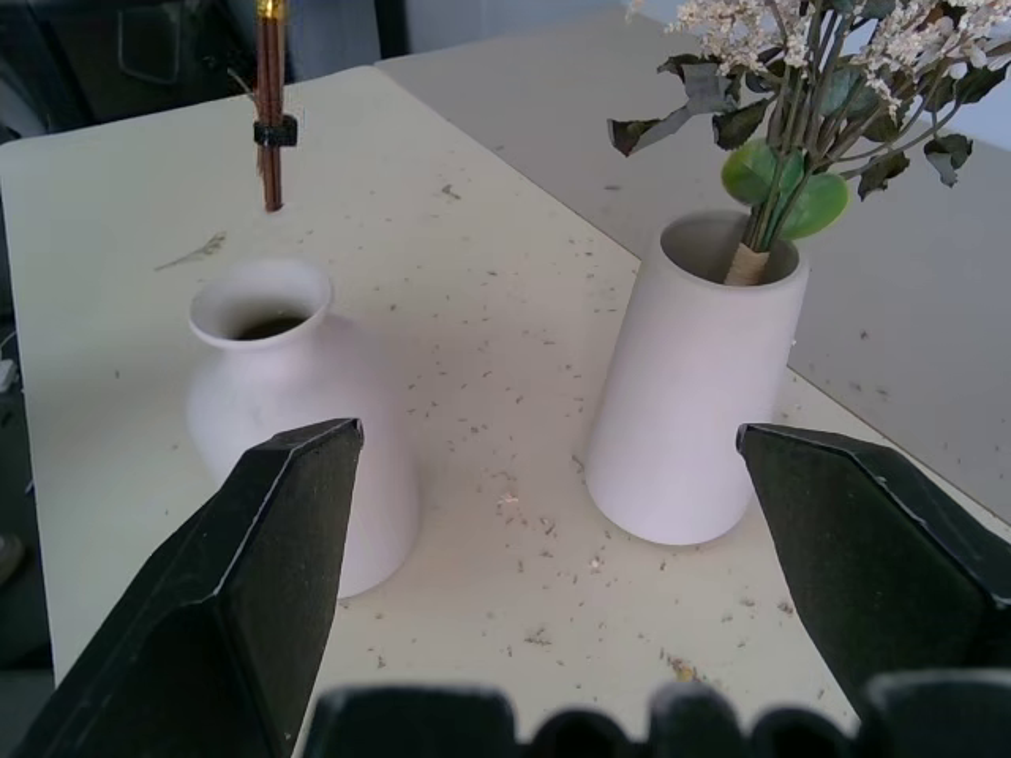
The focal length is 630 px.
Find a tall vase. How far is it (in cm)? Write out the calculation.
Position in the image: (695, 379)
Endpoints: (612, 353), (777, 399)
Apparent size = sqrt((777 - 612)^2 + (399 - 353)^2) = 171 px
True size: about 6.8 cm
Depth = focal length * true size / apparent size = 630 * 6.8 / 171 = 25.1 cm
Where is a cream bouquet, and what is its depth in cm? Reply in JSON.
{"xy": [822, 65], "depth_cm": 18.5}
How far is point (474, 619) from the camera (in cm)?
27.3
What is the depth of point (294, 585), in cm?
7.4
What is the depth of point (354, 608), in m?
0.28
